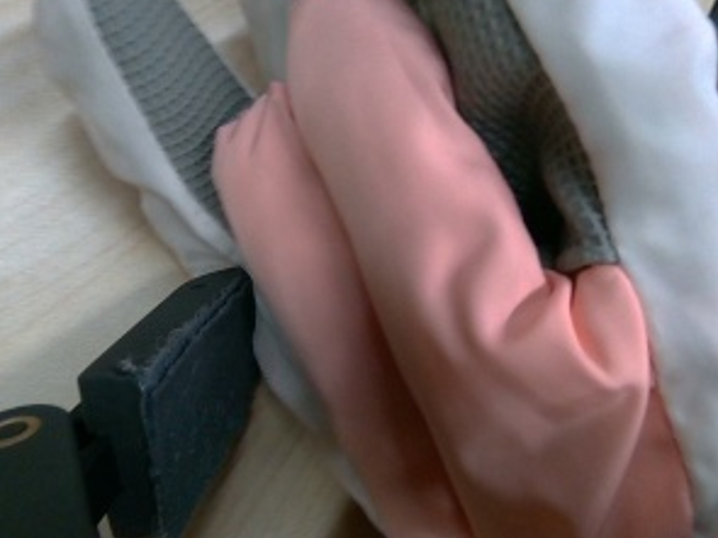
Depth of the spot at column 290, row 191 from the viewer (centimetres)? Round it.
7 cm
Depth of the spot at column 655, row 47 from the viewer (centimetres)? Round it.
5 cm
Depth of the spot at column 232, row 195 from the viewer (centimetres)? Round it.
8 cm
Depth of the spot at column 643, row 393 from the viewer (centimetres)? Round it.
6 cm
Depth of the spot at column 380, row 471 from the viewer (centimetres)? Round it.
7 cm
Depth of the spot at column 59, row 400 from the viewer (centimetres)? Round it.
9 cm
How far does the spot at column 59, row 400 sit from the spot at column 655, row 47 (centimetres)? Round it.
10 cm
